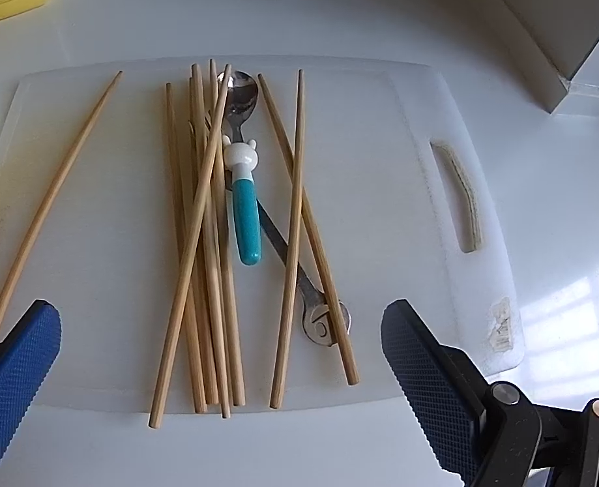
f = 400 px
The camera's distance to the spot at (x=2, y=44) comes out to 302 mm.
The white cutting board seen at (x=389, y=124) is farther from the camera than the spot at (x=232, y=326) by 86 mm.
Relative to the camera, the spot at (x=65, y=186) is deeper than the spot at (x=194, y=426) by 35 mm.
